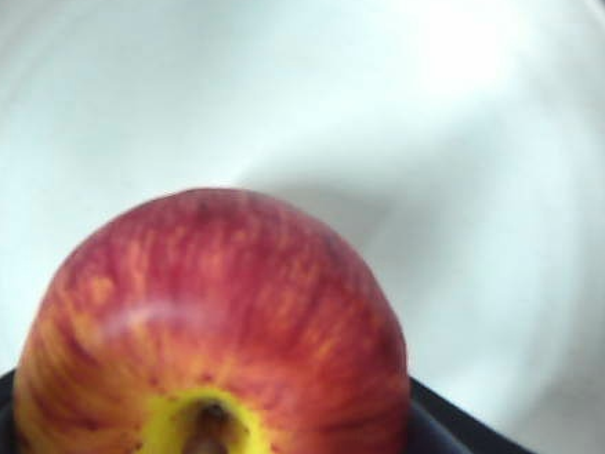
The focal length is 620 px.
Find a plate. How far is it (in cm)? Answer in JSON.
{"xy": [434, 90], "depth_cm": 16.6}
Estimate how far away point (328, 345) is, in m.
0.090
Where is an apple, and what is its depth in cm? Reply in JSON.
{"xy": [213, 378], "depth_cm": 8.9}
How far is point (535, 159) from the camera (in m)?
0.161
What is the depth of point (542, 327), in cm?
16.0
